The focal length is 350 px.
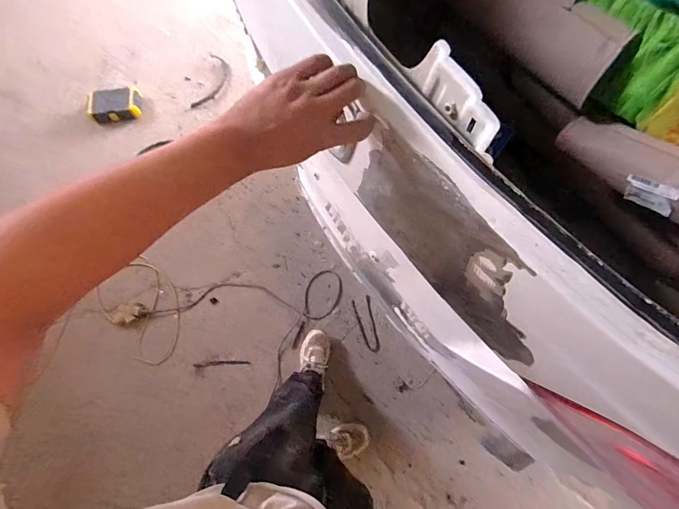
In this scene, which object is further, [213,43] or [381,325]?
[213,43]

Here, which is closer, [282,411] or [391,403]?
[282,411]

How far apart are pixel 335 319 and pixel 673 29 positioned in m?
1.209

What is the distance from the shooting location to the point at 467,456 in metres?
1.296

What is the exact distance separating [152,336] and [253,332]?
0.412m

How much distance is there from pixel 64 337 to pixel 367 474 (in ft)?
4.287

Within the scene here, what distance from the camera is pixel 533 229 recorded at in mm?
305

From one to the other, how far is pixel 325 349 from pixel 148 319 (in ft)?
2.462

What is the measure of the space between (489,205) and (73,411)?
1688 millimetres

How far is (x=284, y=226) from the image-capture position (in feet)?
5.213

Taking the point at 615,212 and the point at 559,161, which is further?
the point at 559,161

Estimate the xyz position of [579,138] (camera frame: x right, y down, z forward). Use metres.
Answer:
(0.464, -0.224, 0.679)

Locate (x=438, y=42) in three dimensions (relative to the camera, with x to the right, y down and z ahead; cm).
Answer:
(9.2, -19.7, 32.8)

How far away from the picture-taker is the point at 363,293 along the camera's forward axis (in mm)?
1449

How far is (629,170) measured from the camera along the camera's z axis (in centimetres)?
63.0

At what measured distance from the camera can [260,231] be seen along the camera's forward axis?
1.590 meters

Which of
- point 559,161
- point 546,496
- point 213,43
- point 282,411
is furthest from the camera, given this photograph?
point 213,43

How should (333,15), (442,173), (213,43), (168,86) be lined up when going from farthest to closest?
1. (213,43)
2. (168,86)
3. (333,15)
4. (442,173)

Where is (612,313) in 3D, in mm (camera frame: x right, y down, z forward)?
(220, 48, 281)

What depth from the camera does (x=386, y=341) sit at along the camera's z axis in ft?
4.544

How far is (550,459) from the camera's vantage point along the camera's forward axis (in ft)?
4.126

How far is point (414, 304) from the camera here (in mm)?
687

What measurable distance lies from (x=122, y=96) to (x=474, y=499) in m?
2.456
